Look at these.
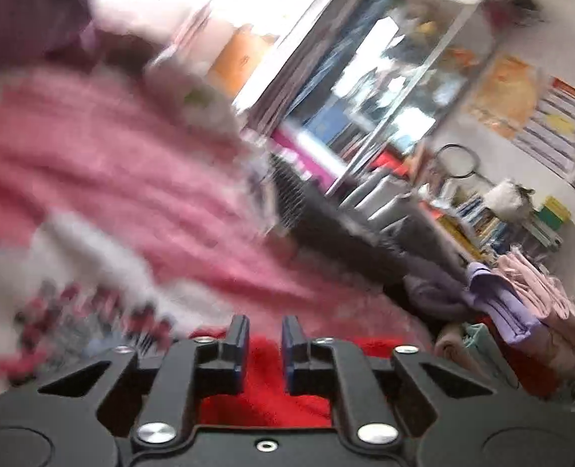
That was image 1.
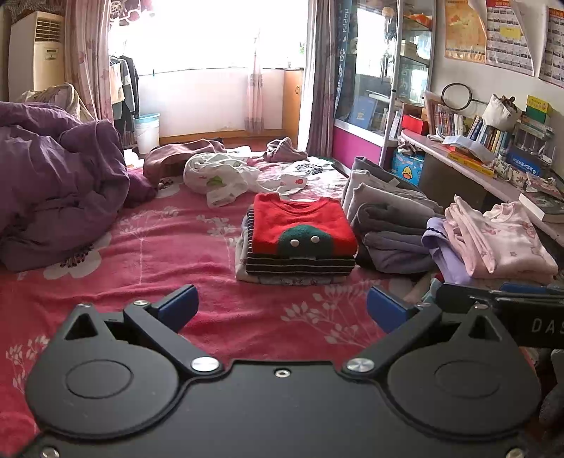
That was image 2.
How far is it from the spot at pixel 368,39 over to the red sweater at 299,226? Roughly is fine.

Approx. 1.91 m.

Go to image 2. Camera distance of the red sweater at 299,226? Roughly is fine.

Approx. 0.48 m.

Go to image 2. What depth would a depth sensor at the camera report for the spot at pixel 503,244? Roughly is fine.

Approx. 0.28 m.

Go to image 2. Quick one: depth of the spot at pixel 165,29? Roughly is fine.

Approx. 2.23 m.

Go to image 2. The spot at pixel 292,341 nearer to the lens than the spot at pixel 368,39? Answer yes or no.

Yes.

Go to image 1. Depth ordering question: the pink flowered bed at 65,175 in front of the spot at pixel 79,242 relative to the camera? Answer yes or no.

No.

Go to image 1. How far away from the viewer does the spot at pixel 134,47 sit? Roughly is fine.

Approx. 0.65 m.

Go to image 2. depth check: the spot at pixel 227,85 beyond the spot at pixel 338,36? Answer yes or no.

Yes.

